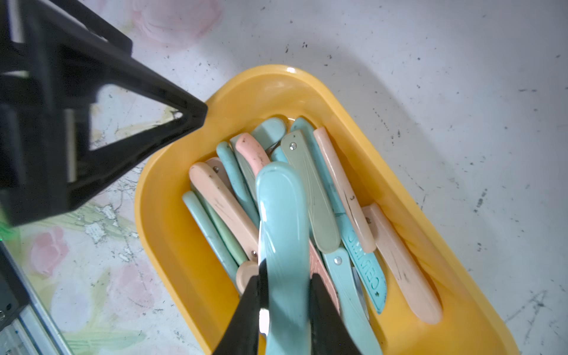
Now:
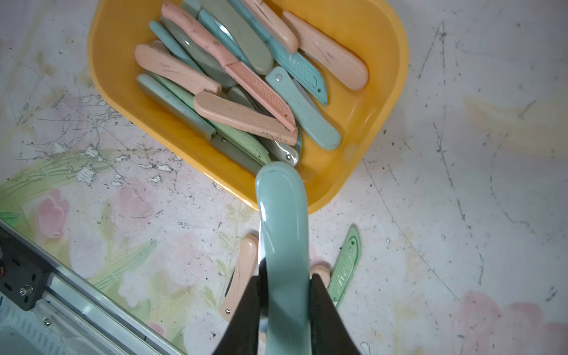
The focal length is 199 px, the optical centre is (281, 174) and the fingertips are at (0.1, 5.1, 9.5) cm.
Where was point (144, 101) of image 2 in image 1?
[180, 227]
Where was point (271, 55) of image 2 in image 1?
[338, 232]
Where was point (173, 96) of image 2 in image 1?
[218, 237]
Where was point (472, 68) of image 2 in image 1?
out of view
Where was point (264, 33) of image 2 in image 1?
[339, 205]
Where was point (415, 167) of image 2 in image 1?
out of view
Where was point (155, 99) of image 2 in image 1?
[196, 230]
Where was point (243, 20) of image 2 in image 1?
[322, 186]
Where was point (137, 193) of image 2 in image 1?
[142, 278]
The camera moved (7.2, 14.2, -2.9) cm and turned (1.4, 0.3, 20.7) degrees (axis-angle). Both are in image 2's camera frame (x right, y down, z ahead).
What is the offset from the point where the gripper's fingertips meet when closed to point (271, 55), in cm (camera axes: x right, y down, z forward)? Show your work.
In image 1: (338, 232)
Lens distortion: small
Without the rotation = (338, 232) rotated by (-1.4, -0.3, -20.7) degrees = (355, 213)
Parallax in y = 213 - 55 = 158 px
Pixels from centre = 213 - 174 = 39 px
Depth = (focal length × move down - pixels from centre × move ahead) / parallax = (199 × 14.2 - 39 × (-2.9)) / 158 = (2825.8 - (-113.1)) / 158 = 2938.9 / 158 = 18.6 cm
Right of the camera ≈ -0.9 cm
Down from the camera ≈ -10.4 cm
From the fingertips = (right, down, depth) - fingertips = (-0.9, -10.4, 18.6) - (0.1, 5.1, 9.5) = (-1.0, -15.5, 9.1) cm
If I closed now, would that point be between the fingertips? no
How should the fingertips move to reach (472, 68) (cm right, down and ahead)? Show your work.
In image 1: out of view, so can't triangulate
Depth by eye ≈ 18.2 cm
Right of the camera ≈ 17.6 cm
Down from the camera ≈ -9.1 cm
From the fingertips = (right, down, depth) - fingertips = (17.6, -9.1, 18.2) - (0.1, 5.1, 9.5) = (17.5, -14.2, 8.7) cm
If I closed now, would that point be between the fingertips? no
